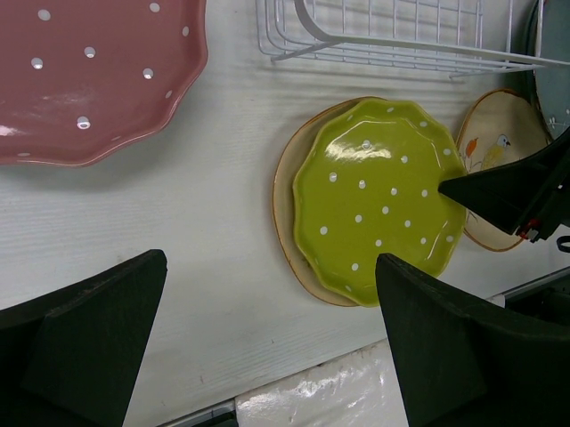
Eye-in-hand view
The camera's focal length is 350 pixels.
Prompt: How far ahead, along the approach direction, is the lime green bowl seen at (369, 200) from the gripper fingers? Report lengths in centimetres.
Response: 15 cm

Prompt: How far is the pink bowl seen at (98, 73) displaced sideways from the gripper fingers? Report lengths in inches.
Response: 4 in left

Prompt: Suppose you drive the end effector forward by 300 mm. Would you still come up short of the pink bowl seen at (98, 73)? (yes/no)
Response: no

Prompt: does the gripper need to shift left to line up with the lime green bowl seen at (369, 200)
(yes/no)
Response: no

